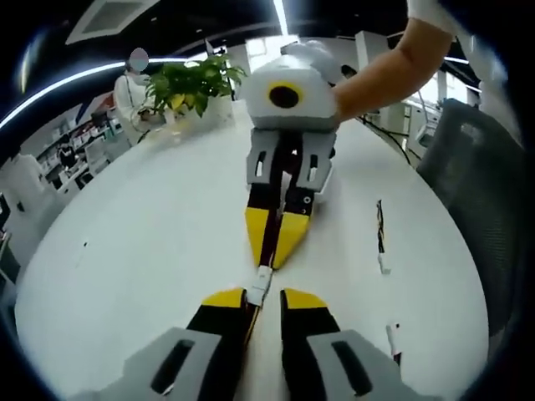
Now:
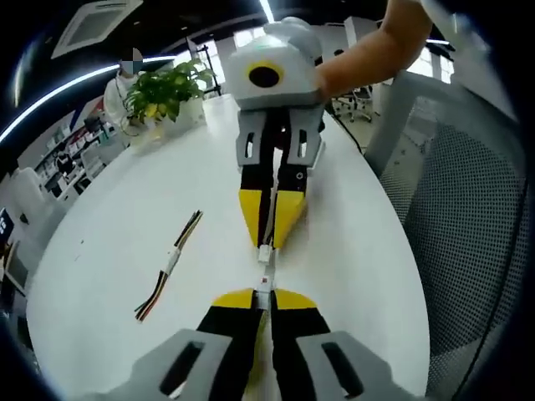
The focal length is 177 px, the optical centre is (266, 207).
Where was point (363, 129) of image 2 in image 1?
hidden
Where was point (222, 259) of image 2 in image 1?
[338, 277]
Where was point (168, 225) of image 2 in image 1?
[231, 233]
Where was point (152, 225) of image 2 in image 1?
[202, 232]
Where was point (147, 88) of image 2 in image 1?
[174, 77]
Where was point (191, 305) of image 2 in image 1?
hidden
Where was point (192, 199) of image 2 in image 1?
hidden
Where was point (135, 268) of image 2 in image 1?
[184, 296]
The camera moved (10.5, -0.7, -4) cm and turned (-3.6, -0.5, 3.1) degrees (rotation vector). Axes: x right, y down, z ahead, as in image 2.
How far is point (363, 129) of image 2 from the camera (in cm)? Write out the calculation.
Match in image 1: hidden, so can't triangulate
Estimated depth ≈ 224.4 cm
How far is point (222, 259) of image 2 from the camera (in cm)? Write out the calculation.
Match in image 1: (338, 277)
Lens distortion: too large to triangulate
Estimated depth ≈ 16.7 cm
